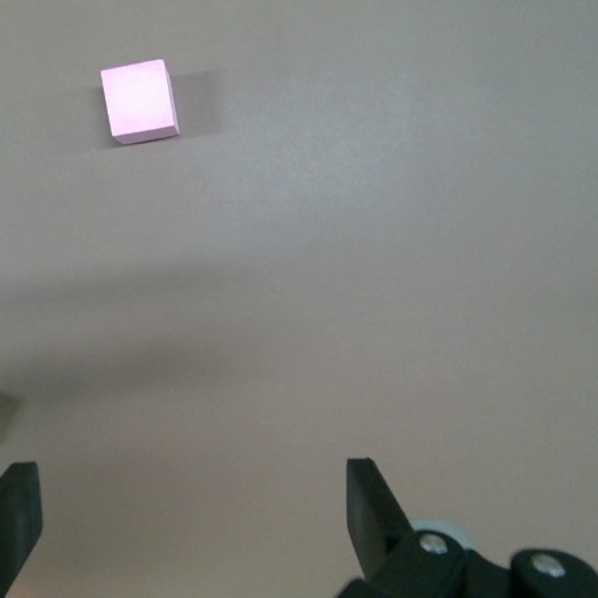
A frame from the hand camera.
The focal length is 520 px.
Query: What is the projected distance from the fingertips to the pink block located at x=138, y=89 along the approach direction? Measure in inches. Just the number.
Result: 13.6
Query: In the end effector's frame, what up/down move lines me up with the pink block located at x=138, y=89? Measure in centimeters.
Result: up by 19.6
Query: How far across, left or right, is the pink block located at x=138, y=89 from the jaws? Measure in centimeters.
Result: left by 7.1
